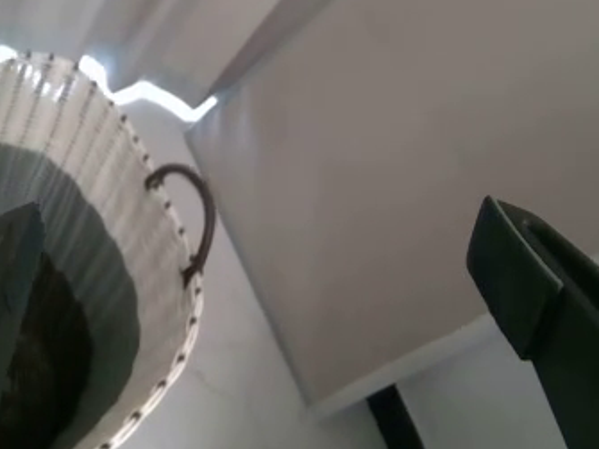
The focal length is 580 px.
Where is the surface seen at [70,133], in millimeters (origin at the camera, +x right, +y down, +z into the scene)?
(-312, -125, 752)

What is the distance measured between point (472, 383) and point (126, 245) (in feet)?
2.651

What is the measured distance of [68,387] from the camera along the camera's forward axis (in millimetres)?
842

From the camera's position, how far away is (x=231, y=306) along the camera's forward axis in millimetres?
1306

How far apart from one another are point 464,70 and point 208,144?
0.640 meters

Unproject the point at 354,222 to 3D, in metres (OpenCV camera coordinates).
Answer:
(0.112, -0.004, 1.271)

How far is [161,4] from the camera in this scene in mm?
1136

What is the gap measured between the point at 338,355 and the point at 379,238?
27.0cm

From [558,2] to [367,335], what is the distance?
2.312 ft

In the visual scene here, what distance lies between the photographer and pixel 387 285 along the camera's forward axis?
1226mm

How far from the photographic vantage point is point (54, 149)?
767 mm

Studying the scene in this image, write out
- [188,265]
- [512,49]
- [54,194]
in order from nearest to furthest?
1. [188,265]
2. [54,194]
3. [512,49]

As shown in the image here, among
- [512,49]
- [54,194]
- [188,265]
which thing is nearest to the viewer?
[188,265]

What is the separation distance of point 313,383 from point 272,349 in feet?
0.388

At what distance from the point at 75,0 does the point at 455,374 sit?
1.062 m

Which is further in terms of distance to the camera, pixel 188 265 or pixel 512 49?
pixel 512 49

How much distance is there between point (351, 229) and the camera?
1276 millimetres

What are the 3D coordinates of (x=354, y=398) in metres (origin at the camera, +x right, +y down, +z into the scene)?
(0.112, 0.367, 1.252)

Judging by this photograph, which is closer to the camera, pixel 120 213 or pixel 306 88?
pixel 120 213

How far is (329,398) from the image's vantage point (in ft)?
4.206

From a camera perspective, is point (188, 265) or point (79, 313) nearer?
point (188, 265)

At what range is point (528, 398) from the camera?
1.161 m

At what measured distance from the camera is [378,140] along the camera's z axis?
48.92 inches
